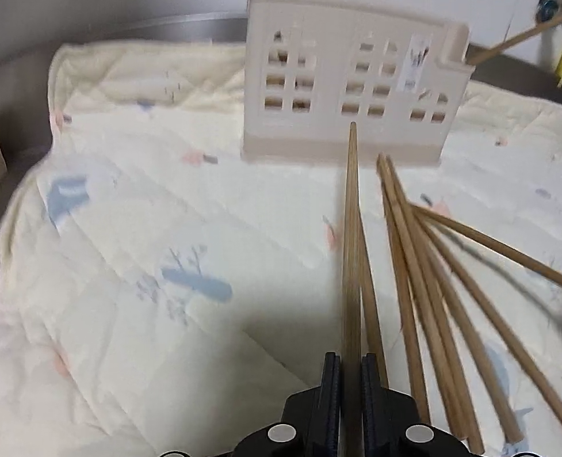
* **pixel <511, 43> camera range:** 22.2 cm.
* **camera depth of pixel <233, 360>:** 16.7 cm.
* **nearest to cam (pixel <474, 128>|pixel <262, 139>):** Pixel <262, 139>.
